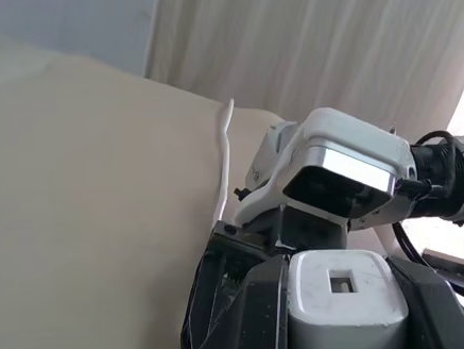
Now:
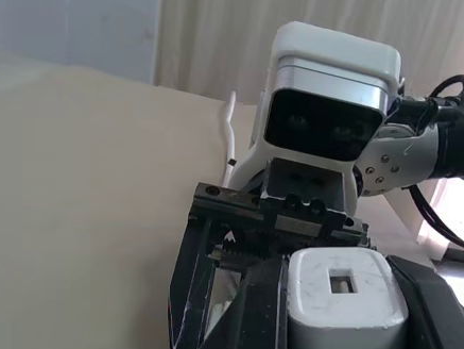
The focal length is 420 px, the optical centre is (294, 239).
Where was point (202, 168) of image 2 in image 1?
[199, 181]
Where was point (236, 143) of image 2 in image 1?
[231, 156]
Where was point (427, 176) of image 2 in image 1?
[406, 216]
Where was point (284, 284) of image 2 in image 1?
on the gripper
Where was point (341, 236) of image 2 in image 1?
hidden
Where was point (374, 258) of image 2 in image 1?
on the gripper
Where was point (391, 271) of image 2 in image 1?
on the gripper
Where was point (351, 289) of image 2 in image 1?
on the gripper
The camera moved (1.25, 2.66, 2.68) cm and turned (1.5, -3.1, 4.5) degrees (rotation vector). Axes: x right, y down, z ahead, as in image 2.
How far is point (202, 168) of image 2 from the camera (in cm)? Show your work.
Same point in image 1: (199, 181)
Lens distortion: small
Without the rotation = (199, 181) rotated by (-1.5, 3.1, -4.5) degrees = (219, 199)
Parallax in y = 199 − 168 = 31 px
Pixels from centre = 199 − 239 = -40 px
Depth = (focal length × move down − pixels from centre × move ahead) / parallax = (420 × 2.66 − (-40) × 2.68) / 31 = (1117.2 − (-107.2)) / 31 = 1224.4 / 31 = 39.5 cm
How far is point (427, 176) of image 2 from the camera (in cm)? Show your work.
Same point in image 1: (406, 216)
Lens distortion: small
Without the rotation = (406, 216) rotated by (-1.5, 3.1, -4.5) degrees = (429, 217)
Parallax in y = 217 − 176 = 41 px
Pixels from centre = 217 − 239 = -22 px
Depth = (focal length × move down − pixels from centre × move ahead) / parallax = (420 × 2.66 − (-22) × 2.68) / 41 = (1117.2 − (-58.96)) / 41 = 1176.16 / 41 = 28.7 cm
